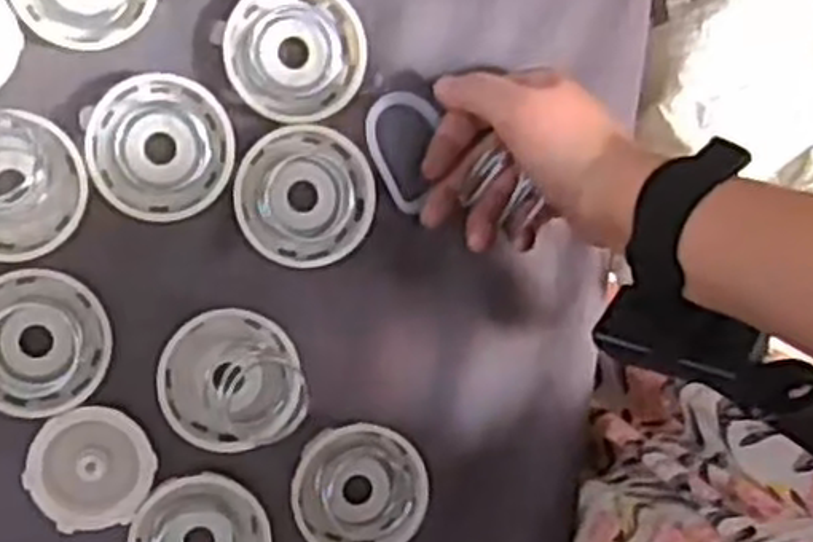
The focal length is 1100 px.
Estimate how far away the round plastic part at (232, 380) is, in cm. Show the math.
Opposite edges: (156, 382), (306, 382)
Actual size ≈ 6.7 cm
Size in the image = 306 - 156 = 150 px
Distance from the camera = focal length * actual size / size in the image = 1100 * 6.7 / 150 = 49.1 cm
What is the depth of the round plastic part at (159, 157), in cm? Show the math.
Opposite edges: (84, 147), (236, 147)
Actual size ≈ 6.7 cm
Size in the image = 236 - 84 = 152 px
Distance from the camera = focal length * actual size / size in the image = 1100 * 6.7 / 152 = 48.5 cm
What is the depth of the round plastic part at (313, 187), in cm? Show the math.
Opposite edges: (232, 193), (376, 193)
Actual size ≈ 6.6 cm
Size in the image = 376 - 232 = 144 px
Distance from the camera = focal length * actual size / size in the image = 1100 * 6.6 / 144 = 50.4 cm
